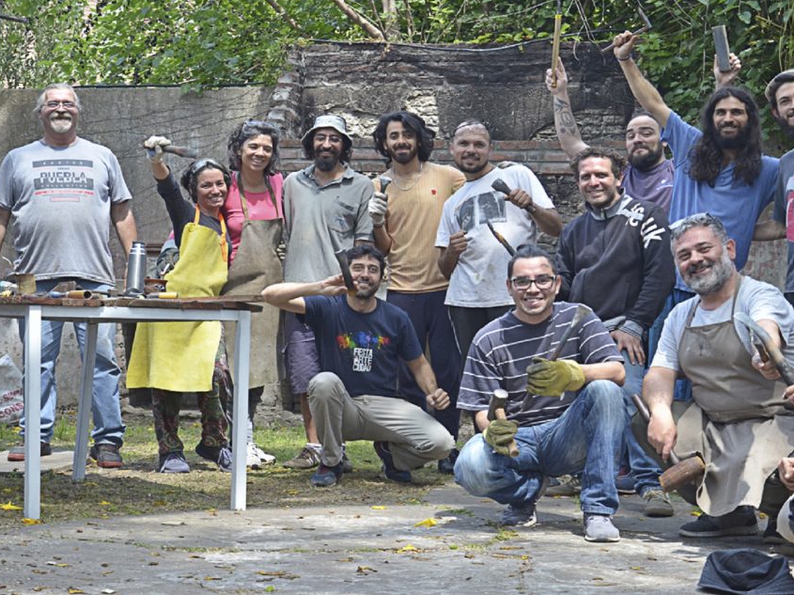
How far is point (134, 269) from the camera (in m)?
6.090
